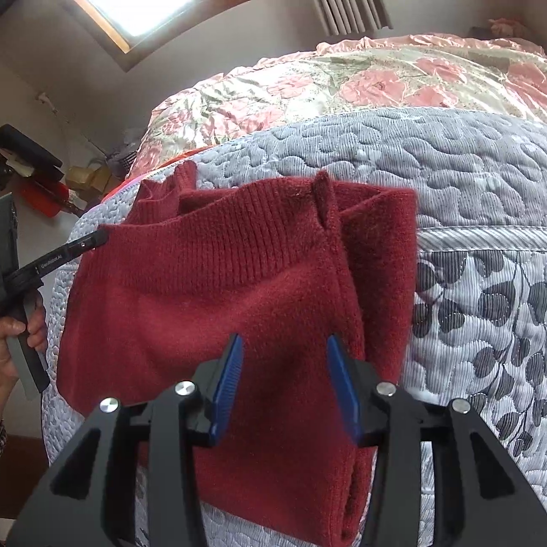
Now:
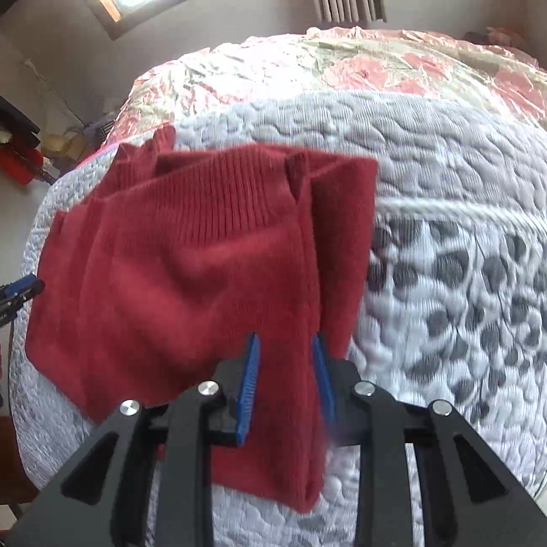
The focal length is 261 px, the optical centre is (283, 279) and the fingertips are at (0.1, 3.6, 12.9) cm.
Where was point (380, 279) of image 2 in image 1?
[425, 322]
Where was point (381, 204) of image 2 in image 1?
[422, 239]
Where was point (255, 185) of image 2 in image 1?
[285, 221]
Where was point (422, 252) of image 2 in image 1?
[468, 289]
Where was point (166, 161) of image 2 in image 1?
[189, 200]
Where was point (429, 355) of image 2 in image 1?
[475, 395]
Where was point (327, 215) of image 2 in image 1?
[366, 256]
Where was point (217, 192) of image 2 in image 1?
[245, 230]
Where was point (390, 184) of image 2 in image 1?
[429, 216]
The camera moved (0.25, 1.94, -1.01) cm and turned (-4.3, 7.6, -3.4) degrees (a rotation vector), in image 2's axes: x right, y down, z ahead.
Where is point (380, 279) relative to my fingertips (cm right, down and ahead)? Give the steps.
Same point in image 1: (425, 322)
Lens distortion: too large to triangulate
Estimated depth ≈ 16.3 cm
Right of the camera ≈ 6.3 cm
Down from the camera ≈ 0.0 cm
Offset = (right, down, depth) - fingertips = (6.3, 0.0, 16.3) - (0.1, 3.6, 12.9) = (6.2, -3.6, 3.4) cm
Would closing now pinch that exact spot? no
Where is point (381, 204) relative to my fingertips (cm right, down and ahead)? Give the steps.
Same point in image 1: (422, 239)
Lens distortion: too large to triangulate
Estimated depth ≈ 16.8 cm
Right of the camera ≈ 6.8 cm
Down from the camera ≈ -5.2 cm
Offset = (right, down, depth) - fingertips = (6.8, -5.2, 16.8) - (0.1, 3.6, 12.9) = (6.7, -8.8, 3.9) cm
Would closing now pinch that exact spot? no
